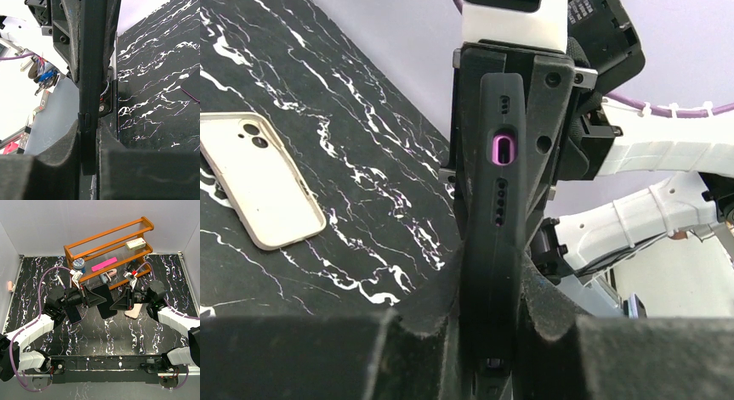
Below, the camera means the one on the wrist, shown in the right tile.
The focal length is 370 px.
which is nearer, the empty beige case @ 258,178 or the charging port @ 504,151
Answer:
the charging port
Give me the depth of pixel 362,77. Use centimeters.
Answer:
62.2 cm
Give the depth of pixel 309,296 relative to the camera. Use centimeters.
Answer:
36.7 cm
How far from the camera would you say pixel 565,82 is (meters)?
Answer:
0.181 m
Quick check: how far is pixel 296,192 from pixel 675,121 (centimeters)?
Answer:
39.8 cm
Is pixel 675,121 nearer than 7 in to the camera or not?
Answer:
no
